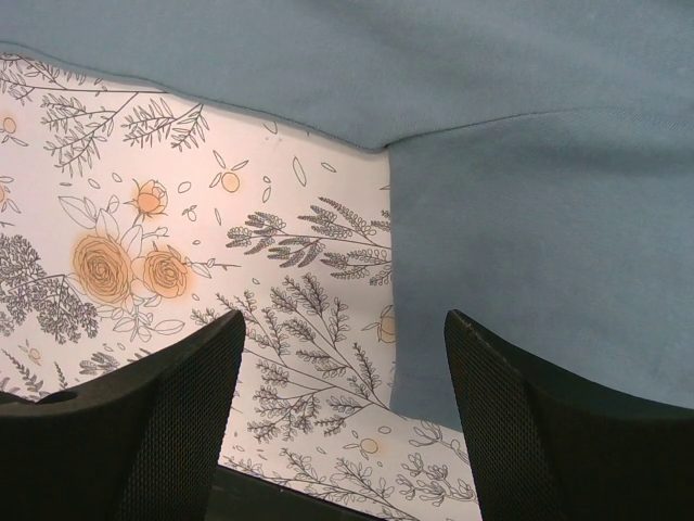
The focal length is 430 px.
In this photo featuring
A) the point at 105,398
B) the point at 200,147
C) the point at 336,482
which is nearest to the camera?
the point at 105,398

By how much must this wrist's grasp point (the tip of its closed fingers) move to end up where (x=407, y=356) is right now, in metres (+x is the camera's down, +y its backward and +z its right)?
(0.023, -0.049, 0.029)

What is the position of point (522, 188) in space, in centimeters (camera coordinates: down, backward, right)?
(-3.0, -16.4, 6.8)

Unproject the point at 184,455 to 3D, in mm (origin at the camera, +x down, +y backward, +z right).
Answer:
(44, -97, -37)

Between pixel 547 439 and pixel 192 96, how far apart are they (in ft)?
0.62

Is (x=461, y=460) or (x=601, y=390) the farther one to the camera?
(x=461, y=460)

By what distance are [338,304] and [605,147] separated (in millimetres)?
124

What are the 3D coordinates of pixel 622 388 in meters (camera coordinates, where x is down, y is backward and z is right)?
(0.050, -0.174, 0.114)

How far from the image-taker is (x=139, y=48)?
19.0 cm

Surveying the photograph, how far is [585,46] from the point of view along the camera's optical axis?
146mm

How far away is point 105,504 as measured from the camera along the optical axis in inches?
2.73

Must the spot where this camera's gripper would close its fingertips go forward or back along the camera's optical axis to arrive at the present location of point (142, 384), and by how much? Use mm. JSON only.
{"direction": "back", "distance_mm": 66}

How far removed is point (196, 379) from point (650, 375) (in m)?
0.17

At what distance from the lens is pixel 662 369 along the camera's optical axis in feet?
0.55

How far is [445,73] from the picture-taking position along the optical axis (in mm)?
160

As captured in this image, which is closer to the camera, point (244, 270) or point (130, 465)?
point (130, 465)

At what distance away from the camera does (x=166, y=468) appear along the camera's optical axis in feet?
0.29

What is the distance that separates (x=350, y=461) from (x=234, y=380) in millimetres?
115

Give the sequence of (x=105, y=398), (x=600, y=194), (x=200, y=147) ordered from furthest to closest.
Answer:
(x=200, y=147)
(x=600, y=194)
(x=105, y=398)

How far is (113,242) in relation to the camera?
226 millimetres

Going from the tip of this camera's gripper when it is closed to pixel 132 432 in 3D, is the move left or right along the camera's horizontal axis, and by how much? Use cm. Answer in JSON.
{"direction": "left", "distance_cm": 3.7}

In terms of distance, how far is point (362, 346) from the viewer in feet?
0.67

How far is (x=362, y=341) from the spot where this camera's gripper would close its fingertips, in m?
0.06

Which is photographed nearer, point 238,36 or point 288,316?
point 238,36

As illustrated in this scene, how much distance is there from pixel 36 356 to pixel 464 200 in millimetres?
277

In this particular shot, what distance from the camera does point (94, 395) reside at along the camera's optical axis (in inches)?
3.00

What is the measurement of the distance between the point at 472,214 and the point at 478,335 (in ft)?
0.23
